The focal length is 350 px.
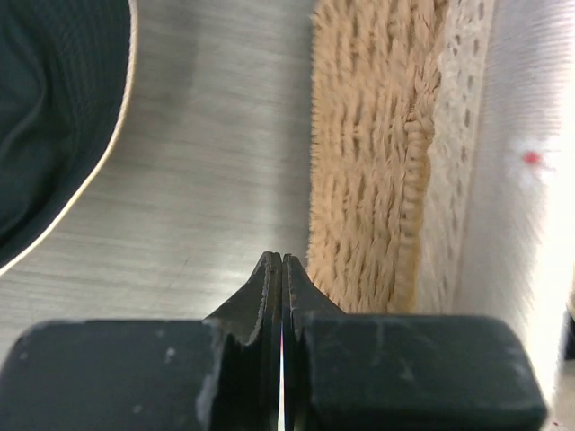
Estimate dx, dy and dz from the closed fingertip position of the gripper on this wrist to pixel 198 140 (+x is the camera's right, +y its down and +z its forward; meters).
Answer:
(-0.054, -0.067, 0.076)

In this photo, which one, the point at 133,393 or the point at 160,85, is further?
the point at 160,85

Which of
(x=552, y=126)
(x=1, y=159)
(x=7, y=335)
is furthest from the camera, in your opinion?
(x=7, y=335)

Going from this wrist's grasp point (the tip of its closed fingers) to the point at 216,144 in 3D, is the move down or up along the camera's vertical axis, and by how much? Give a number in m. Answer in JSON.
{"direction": "up", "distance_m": 0.066}

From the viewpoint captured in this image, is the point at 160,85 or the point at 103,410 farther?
the point at 160,85

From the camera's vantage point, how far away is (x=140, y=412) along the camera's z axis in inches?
1.14

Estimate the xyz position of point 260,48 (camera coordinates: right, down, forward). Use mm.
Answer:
(-17, -107, 222)

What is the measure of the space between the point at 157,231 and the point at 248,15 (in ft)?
0.48

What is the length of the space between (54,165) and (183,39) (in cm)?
10.8

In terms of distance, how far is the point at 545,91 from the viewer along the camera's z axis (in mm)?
78

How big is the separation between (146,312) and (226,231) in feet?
0.25

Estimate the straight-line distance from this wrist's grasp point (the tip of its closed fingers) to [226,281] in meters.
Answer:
0.10

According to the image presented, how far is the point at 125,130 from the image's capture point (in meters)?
0.22

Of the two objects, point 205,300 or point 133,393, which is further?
point 205,300

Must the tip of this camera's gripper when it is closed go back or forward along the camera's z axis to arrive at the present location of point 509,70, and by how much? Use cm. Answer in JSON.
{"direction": "back", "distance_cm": 6.4}

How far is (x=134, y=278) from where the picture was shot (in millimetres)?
232

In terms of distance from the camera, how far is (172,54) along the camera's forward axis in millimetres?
214

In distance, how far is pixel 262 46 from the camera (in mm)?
222

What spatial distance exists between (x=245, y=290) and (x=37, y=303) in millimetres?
195

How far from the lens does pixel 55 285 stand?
0.731 feet

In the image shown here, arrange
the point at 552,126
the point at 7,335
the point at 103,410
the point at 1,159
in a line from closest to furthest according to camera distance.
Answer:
the point at 103,410, the point at 552,126, the point at 1,159, the point at 7,335

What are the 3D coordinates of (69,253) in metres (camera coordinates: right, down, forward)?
(-0.139, 0.023, 0.222)

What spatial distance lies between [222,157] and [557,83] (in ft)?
0.60

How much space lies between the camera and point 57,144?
0.20 metres

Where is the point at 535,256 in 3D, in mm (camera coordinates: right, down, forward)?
(56, 9, 79)

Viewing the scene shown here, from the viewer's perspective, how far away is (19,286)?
21.9cm
